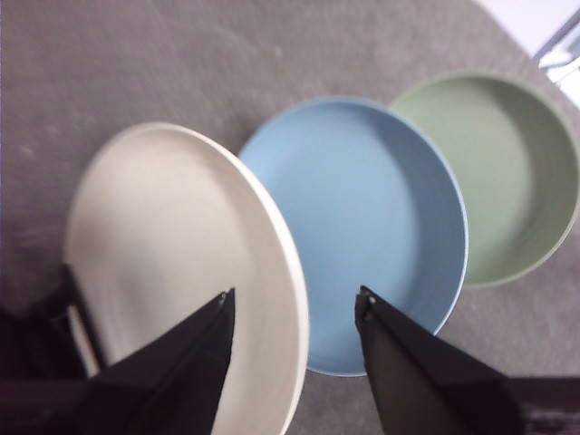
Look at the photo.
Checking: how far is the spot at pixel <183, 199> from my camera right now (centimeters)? The spot at pixel <183, 199> sits about 25.8 centimeters away.
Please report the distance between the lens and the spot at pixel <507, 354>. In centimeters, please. 43.3 centimeters.
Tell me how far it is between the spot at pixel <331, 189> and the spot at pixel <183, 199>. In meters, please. Roughly 0.118 meters.
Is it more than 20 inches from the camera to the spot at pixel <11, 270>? nope
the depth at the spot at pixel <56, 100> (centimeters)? Its depth is about 40.6 centimeters.
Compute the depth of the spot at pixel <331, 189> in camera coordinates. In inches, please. 12.7 inches or so.
